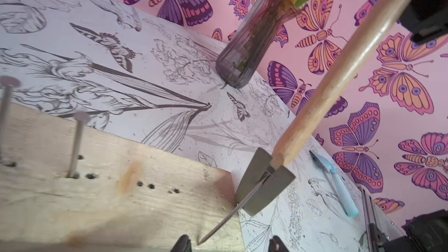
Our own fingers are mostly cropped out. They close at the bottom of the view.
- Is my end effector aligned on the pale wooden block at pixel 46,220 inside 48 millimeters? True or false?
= false
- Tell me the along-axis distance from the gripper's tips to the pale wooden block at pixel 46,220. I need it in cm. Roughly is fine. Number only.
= 1
